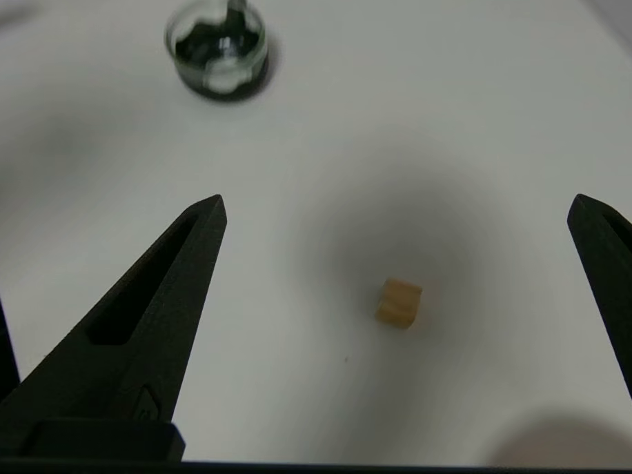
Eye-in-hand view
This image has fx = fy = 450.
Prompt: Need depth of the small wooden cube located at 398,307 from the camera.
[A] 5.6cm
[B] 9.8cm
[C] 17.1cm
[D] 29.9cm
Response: D

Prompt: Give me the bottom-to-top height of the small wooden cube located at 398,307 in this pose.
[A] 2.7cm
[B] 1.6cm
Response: A

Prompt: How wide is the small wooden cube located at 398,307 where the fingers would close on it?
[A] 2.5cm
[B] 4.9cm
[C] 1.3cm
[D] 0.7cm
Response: A

